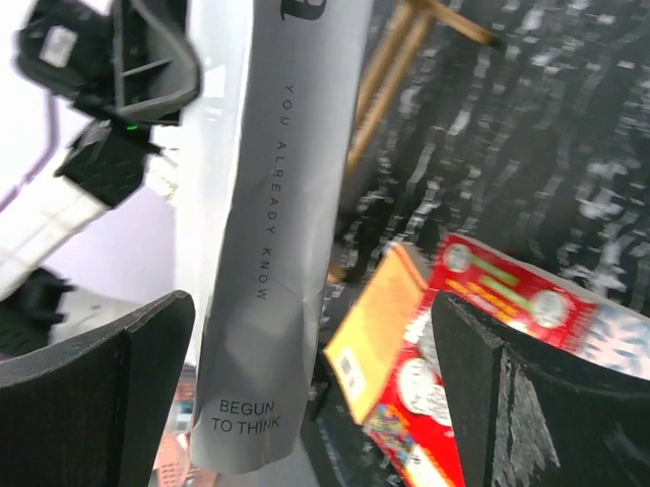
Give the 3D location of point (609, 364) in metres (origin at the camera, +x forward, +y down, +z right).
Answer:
(0.247, 0.070, 0.164)

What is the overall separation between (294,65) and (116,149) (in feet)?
0.977

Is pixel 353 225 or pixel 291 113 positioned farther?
pixel 353 225

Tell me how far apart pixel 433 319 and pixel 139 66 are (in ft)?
0.756

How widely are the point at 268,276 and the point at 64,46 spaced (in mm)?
295

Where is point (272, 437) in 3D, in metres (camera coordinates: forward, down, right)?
(0.137, 0.061, -0.016)

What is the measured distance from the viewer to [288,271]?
0.132 m

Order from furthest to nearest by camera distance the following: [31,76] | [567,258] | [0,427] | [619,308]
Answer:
[31,76]
[567,258]
[619,308]
[0,427]

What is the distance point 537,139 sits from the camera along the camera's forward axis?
14.23 inches

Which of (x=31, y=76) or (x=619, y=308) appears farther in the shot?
(x=31, y=76)

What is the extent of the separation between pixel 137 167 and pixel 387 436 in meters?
0.317

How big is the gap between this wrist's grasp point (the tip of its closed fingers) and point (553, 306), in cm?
18.9

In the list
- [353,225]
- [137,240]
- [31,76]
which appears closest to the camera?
[31,76]

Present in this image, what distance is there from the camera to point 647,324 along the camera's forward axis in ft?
0.770

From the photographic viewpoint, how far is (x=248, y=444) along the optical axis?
0.135 meters

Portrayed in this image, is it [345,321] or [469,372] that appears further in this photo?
[345,321]

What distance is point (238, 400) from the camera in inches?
5.24

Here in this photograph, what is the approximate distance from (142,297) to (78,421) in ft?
2.862

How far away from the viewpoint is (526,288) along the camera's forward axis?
0.287 metres

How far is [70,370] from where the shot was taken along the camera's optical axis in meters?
0.081

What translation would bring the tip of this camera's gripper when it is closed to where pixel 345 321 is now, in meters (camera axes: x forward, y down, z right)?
(0.388, 0.076, 0.031)

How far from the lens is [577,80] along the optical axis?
33.9cm

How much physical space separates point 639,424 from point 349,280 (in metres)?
0.557

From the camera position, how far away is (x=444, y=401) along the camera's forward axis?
33.2 centimetres

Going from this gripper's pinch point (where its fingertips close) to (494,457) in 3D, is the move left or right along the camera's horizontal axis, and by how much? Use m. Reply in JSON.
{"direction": "right", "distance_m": 0.041}

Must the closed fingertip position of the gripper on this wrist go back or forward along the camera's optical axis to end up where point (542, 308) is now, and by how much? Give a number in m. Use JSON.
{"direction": "forward", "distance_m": 0.125}

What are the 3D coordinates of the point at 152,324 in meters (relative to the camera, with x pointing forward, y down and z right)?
(0.115, 0.021, -0.045)
